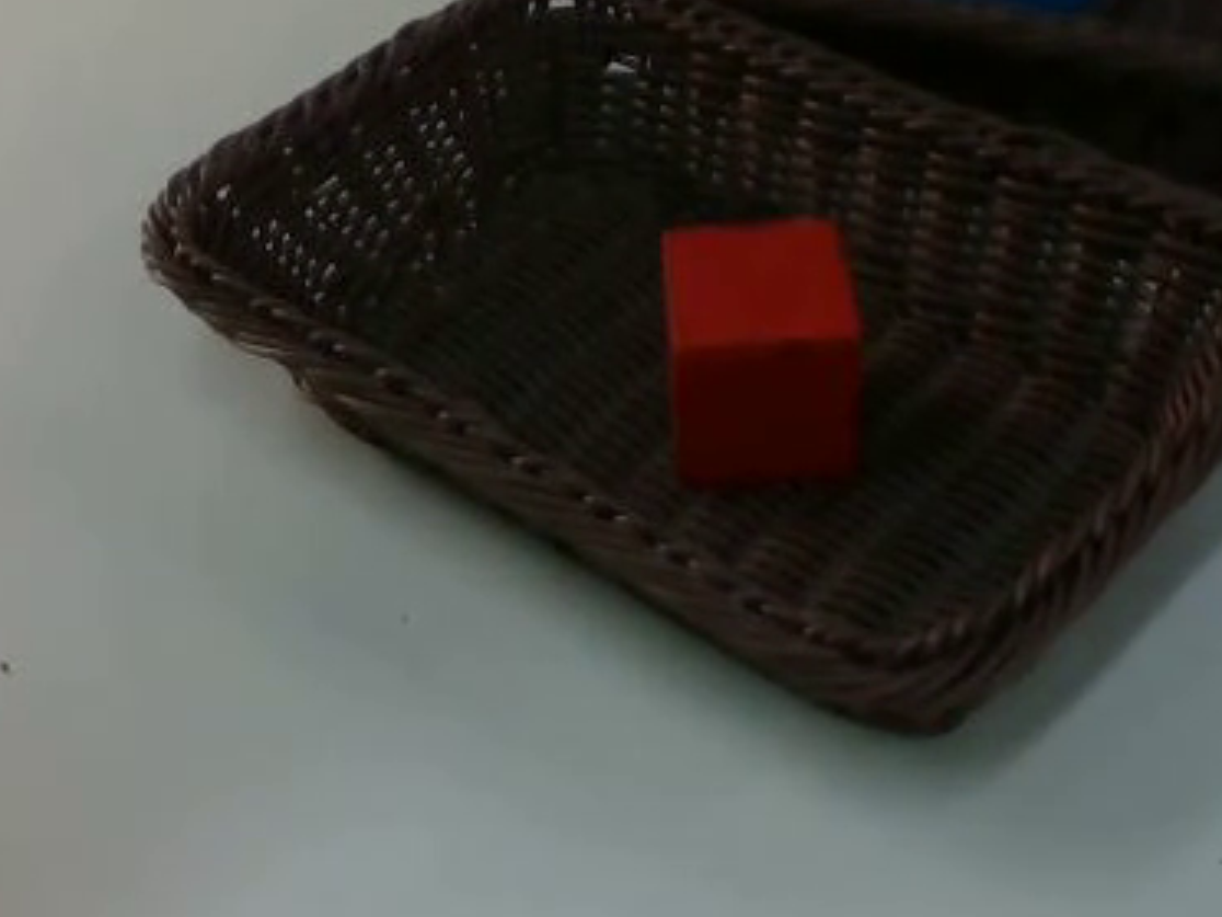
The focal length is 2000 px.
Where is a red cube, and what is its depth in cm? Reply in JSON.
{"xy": [763, 330], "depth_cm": 51.3}
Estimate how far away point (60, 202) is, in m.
0.685
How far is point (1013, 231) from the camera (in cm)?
56.3
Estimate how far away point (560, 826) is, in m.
0.492
